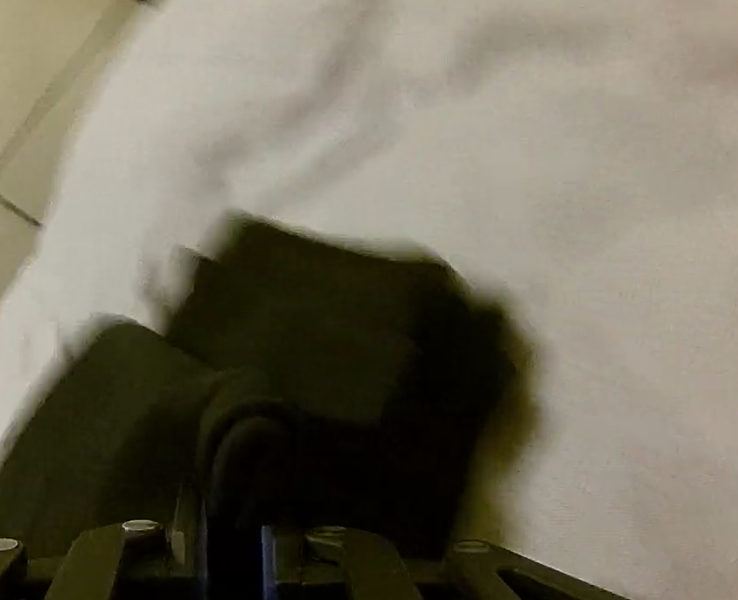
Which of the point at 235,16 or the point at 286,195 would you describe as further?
the point at 235,16

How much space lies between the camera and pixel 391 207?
0.956ft

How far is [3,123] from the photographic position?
6.416 ft

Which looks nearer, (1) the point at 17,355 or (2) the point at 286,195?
(2) the point at 286,195

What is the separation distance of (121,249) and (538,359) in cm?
38.0

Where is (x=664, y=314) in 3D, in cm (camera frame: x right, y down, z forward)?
(7.0, 0.2, 14.3)

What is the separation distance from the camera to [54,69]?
78.72 inches

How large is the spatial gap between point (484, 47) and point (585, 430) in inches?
8.52

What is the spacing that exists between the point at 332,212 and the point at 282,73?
6.99 inches

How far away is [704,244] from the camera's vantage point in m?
0.145

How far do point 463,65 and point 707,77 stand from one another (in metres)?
0.165

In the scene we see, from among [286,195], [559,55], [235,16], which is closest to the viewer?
[559,55]

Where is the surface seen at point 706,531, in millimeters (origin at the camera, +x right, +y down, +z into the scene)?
(67, 42, 110)

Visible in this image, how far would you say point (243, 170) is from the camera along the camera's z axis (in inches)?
17.11

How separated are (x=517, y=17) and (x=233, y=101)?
256 mm

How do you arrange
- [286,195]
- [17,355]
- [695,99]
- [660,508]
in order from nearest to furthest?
[660,508], [695,99], [286,195], [17,355]

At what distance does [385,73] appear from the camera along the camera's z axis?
0.395 metres

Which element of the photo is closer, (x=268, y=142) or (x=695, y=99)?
(x=695, y=99)

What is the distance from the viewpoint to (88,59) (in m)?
2.051

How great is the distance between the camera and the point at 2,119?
1.950m

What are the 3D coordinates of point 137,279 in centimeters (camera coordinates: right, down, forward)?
(-16.1, -1.6, 44.1)

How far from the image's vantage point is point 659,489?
0.121 m

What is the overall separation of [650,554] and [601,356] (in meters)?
0.050
